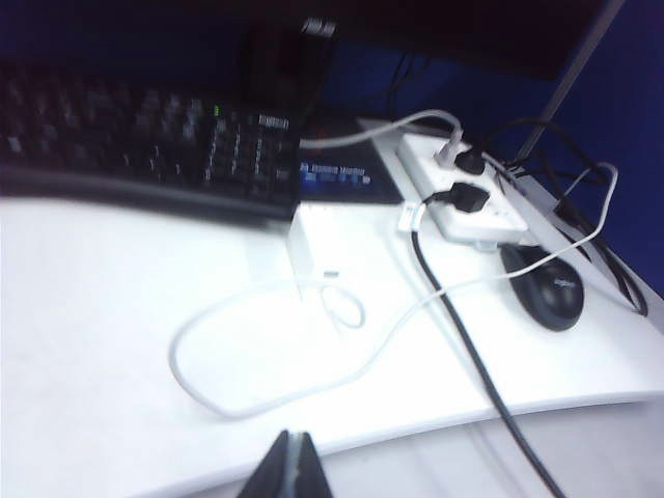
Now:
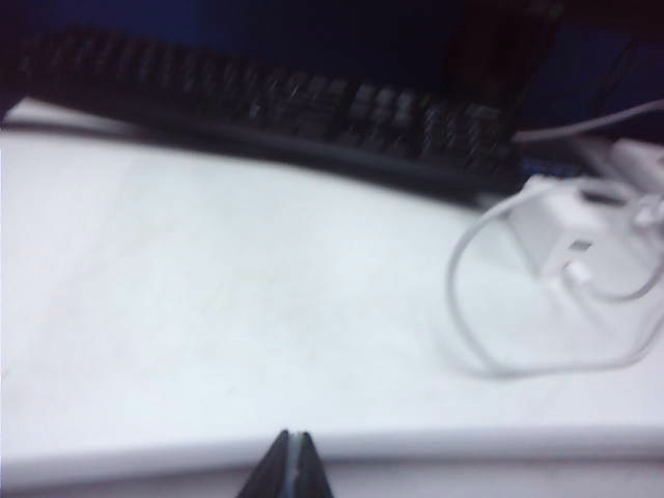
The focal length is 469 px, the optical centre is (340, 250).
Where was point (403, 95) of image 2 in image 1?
[193, 105]
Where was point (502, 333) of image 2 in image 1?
[254, 367]
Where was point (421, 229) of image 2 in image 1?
[200, 262]
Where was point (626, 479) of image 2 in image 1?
[350, 467]
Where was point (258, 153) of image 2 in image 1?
[26, 187]
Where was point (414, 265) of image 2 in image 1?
[185, 306]
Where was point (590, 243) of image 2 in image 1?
[337, 272]
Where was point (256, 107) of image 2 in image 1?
[20, 135]
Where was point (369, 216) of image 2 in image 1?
[148, 253]
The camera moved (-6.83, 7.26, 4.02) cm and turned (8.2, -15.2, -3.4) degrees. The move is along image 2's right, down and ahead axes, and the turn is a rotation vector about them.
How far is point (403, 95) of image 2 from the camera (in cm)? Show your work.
In image 1: (193, 105)
Lens distortion: small
Corrected for the turn = (193, 105) rotated by (-8.2, 15.2, 3.4) degrees = (331, 176)
Shift in y = 176 - 95 = 81 px
Pixels from centre = 176 - 250 = -74 px
Depth = (focal length × move down - pixels from centre × move ahead) / shift = (469 × 7.26 - (-74) × 4.02) / 81 = (3404.94 - (-297.48)) / 81 = 3702.42 / 81 = 45.7 cm
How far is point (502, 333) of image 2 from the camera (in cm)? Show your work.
In image 1: (254, 367)
Lens distortion: small
Corrected for the turn = (254, 367) rotated by (-8.2, 15.2, 3.4) degrees = (369, 437)
Shift in x = 369 - 502 = -133 px
Pixels from centre = 369 - 340 = 29 px
Depth = (focal length × move right - pixels from centre × move ahead) / shift = (469 × (-6.83) - 29 × 4.02) / (-133) = (-3203.27 - 116.58) / (-133) = -3319.85 / (-133) = 25.0 cm
